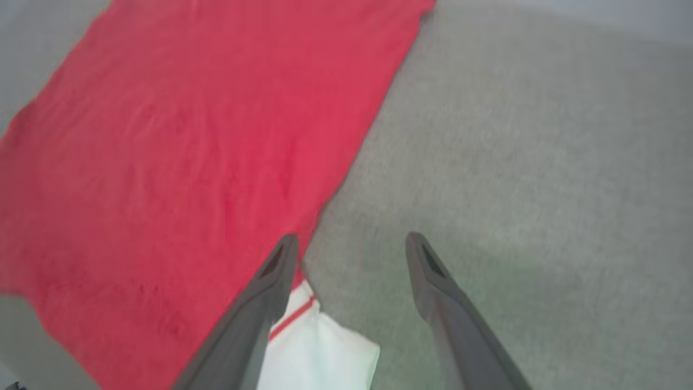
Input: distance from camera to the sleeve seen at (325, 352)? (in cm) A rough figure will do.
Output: 15 cm
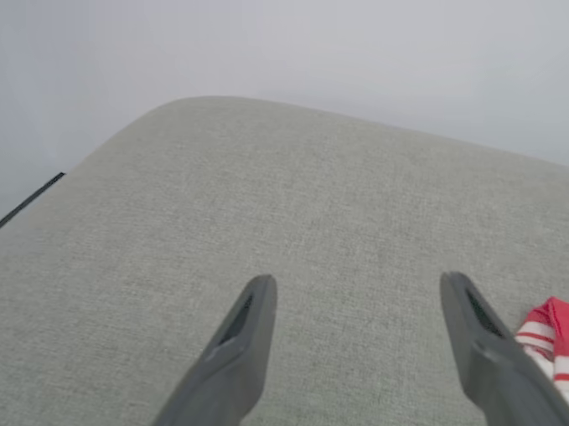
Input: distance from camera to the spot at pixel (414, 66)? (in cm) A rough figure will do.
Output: 49 cm
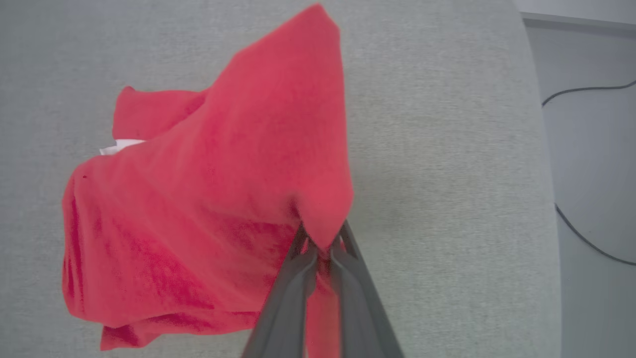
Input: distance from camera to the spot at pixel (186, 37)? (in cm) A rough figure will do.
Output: 24 cm
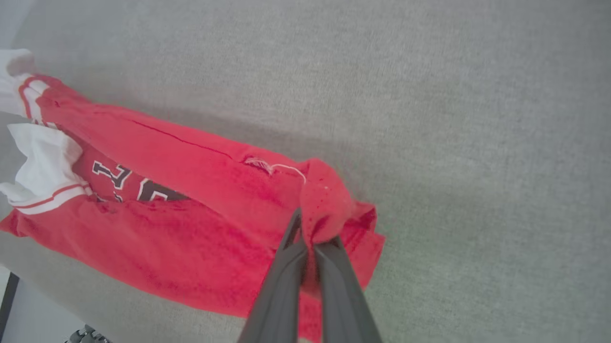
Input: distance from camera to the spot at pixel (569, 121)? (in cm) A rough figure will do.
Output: 17 cm
